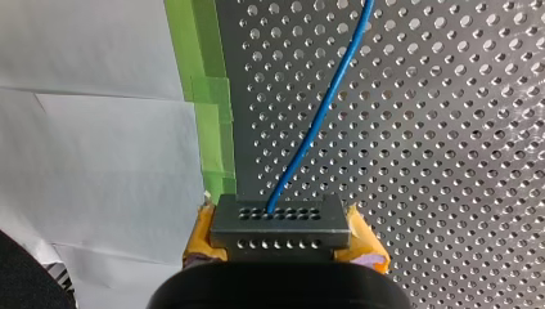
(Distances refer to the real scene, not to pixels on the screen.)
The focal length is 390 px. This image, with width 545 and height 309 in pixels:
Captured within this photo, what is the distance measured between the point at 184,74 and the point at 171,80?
17 mm

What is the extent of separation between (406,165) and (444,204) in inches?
2.41

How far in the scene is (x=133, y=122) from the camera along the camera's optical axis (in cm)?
43.7

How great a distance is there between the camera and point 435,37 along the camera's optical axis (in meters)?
0.33

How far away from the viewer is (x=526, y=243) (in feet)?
1.32

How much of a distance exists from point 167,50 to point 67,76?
132mm

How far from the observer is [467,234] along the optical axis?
16.11 inches

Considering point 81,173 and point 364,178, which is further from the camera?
point 81,173

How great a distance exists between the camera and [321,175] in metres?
0.41

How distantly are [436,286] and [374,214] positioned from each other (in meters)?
0.12

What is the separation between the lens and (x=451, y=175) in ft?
1.25

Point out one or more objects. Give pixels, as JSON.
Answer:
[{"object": "grey connector", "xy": [280, 223]}, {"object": "blue cable", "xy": [321, 110]}]

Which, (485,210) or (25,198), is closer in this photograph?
(485,210)

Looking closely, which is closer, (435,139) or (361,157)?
(435,139)

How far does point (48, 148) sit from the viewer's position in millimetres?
487

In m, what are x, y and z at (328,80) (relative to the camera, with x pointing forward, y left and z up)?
(0.365, -0.051, 0.080)

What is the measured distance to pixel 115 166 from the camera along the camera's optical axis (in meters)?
0.48

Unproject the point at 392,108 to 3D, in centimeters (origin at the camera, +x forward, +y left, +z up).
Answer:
(36.5, -11.2, 5.3)
